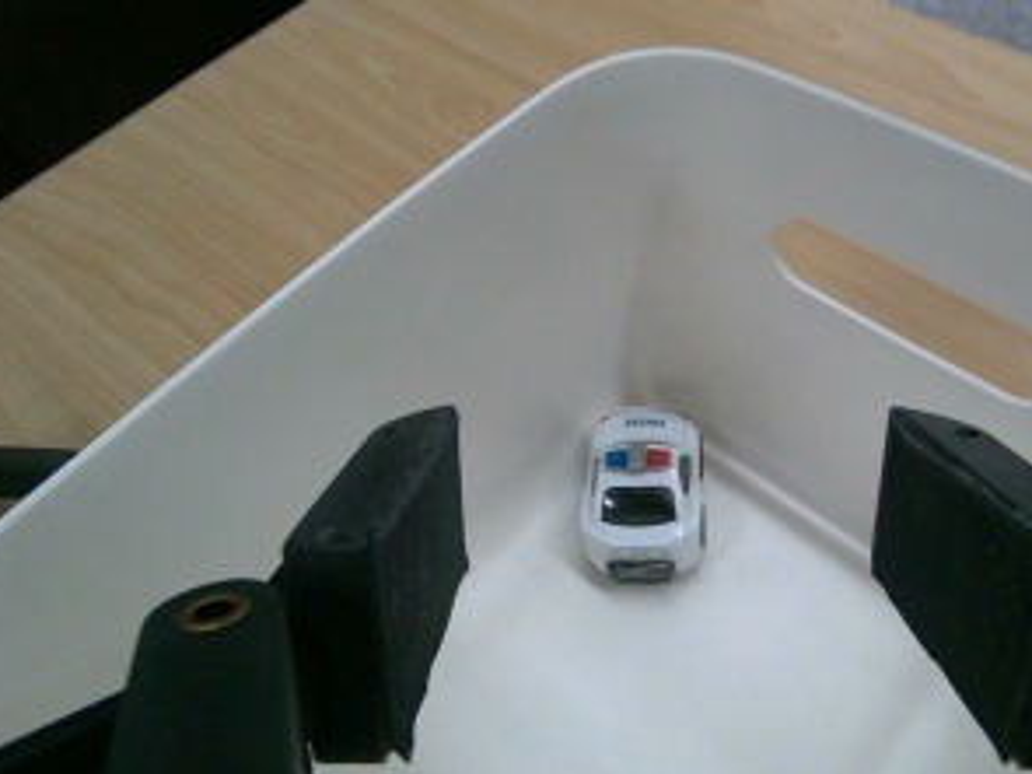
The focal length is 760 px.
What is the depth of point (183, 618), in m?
0.065
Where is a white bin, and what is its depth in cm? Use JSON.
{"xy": [722, 709], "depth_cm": 24.3}
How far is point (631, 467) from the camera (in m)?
0.249
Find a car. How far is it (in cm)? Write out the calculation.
Position in the image: (645, 534)
Endpoints: (643, 408), (643, 579)
Size in the image = 579 - 408 = 171 px
True size ≈ 6.0 cm
Depth = focal length * true size / size in the image = 760 * 6.0 / 171 = 26.7 cm
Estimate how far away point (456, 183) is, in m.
0.172
